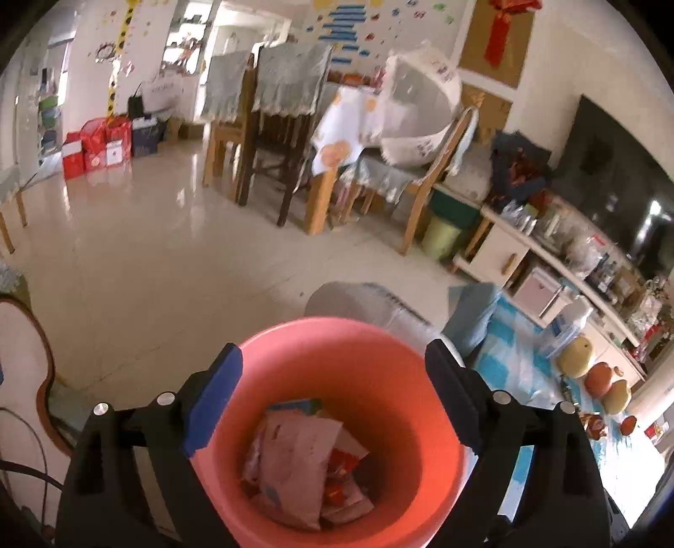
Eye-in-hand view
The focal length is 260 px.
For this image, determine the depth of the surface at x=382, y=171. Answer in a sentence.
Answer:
The distance from the camera to the surface at x=382, y=171 is 124.0 cm.
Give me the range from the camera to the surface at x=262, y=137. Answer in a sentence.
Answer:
The range from the camera to the surface at x=262, y=137 is 117.1 cm.
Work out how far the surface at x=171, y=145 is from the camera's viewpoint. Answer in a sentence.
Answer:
The distance between the lens and the surface at x=171, y=145 is 229.6 cm.
